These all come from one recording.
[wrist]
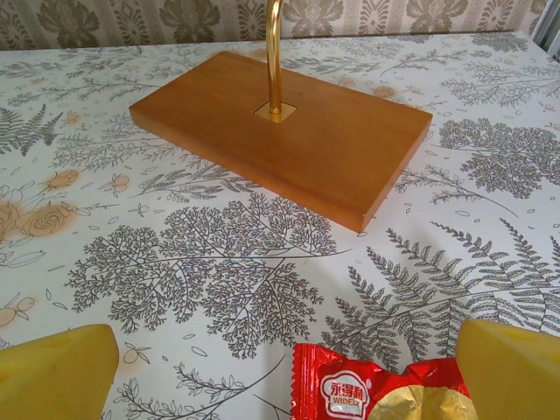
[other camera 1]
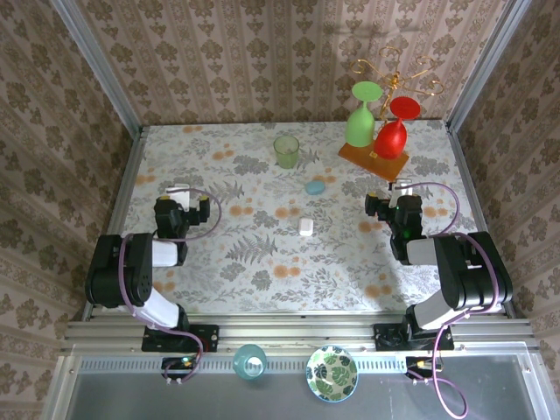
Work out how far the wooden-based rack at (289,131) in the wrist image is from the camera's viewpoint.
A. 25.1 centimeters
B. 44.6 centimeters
A
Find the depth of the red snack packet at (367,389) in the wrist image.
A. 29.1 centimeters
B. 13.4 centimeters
B
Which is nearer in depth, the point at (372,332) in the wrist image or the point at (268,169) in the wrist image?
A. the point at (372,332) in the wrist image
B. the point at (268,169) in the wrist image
A
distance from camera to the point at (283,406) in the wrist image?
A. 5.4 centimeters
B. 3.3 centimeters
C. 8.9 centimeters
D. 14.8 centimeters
D
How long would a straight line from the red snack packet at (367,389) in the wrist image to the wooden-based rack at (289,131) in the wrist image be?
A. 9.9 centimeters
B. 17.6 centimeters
B
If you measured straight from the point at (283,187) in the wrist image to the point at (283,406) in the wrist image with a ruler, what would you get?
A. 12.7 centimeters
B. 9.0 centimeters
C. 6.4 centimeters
A
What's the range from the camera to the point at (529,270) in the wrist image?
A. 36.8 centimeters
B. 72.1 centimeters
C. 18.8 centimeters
C
